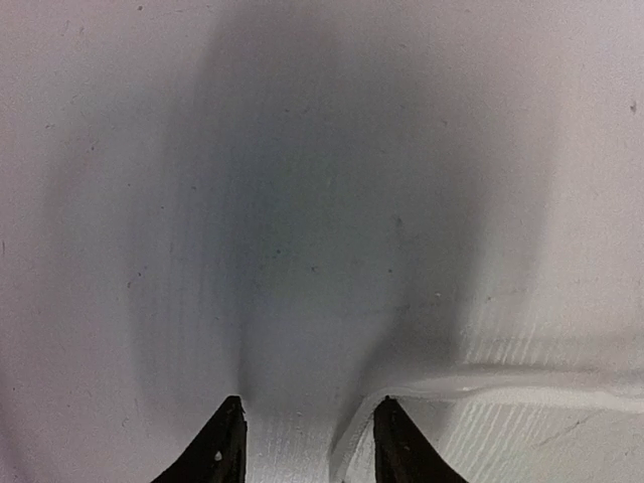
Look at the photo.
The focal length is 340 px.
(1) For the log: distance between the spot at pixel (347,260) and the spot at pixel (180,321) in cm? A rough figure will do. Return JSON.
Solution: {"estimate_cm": 5}
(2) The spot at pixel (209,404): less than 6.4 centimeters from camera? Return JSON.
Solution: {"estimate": false}
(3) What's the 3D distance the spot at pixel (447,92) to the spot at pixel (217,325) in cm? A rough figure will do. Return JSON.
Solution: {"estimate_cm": 9}
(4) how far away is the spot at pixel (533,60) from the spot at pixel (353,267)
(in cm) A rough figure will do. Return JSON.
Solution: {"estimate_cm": 9}
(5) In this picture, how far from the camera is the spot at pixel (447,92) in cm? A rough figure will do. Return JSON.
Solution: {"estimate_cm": 9}
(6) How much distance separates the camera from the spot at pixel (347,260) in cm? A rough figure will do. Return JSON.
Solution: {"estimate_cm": 9}
